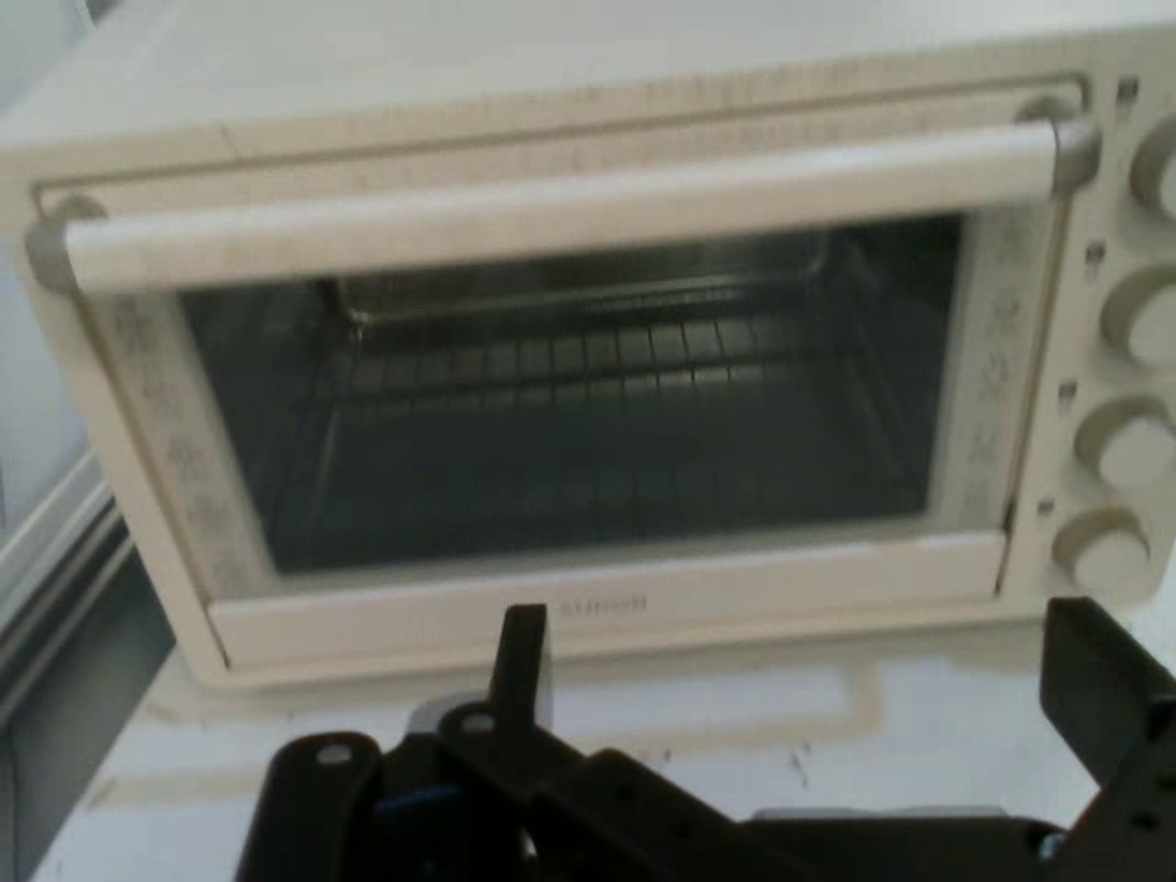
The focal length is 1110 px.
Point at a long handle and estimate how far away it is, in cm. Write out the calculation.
Position in the image: (554, 193)
Edges: (38, 265), (1058, 162)
Span in pixels = sqrt((1058 - 38)^2 + (265 - 162)^2) = 1025 px
Real span ≈ 35.6 cm
Distance from the camera = focal length * real span / span in pixels = 1110 * 35.6 / 1025 = 38.6 cm
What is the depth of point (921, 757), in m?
0.492
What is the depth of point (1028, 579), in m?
0.511
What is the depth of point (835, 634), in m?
0.556
